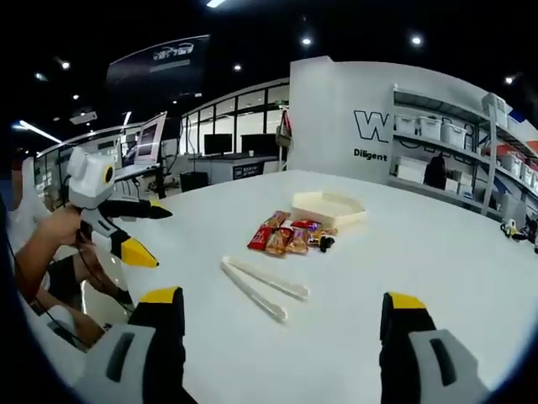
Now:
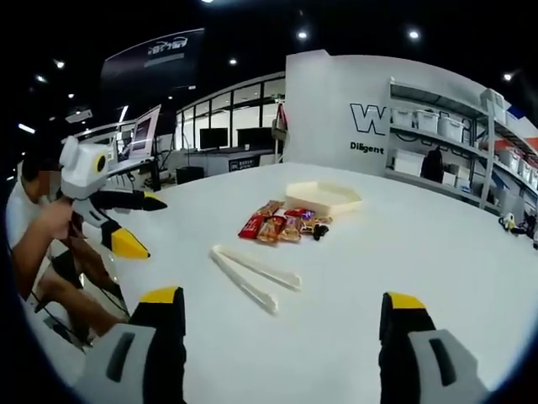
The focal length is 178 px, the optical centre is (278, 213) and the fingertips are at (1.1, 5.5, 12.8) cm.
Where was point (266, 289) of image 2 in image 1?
[276, 300]
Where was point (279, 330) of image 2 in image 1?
[287, 339]
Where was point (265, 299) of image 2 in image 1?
[275, 310]
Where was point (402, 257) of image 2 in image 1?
[404, 268]
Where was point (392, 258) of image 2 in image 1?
[395, 269]
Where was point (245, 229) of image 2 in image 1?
[253, 240]
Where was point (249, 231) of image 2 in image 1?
[258, 242]
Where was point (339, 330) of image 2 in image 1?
[343, 337]
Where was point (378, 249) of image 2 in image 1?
[382, 260]
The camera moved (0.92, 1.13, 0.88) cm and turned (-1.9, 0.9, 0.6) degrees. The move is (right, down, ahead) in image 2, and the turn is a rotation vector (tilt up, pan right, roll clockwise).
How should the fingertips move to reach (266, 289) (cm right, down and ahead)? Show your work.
Same point in image 1: (276, 300)
Lens distortion: small
With the camera's turn undone = (276, 300) rotated by (1.9, -0.9, -0.6) degrees = (274, 293)
Parallax in x = 274 - 266 = 8 px, too small to triangulate
Depth: about 19.6 cm
Right of the camera: about -1.4 cm
Down from the camera: about 9.1 cm
Offset = (right, down, depth) - fingertips = (-1.4, 9.1, 19.6) - (1.1, 5.5, 12.8) = (-2.5, 3.6, 6.8) cm
If I closed now, would that point be between the fingertips? no
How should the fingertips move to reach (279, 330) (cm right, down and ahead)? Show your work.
Same point in image 1: (287, 339)
Lens distortion: too large to triangulate
Depth: about 14.4 cm
Right of the camera: about 0.1 cm
Down from the camera: about 11.3 cm
Offset = (right, down, depth) - fingertips = (0.1, 11.3, 14.4) - (1.1, 5.5, 12.8) = (-1.0, 5.8, 1.6) cm
If I closed now, would that point be between the fingertips? no
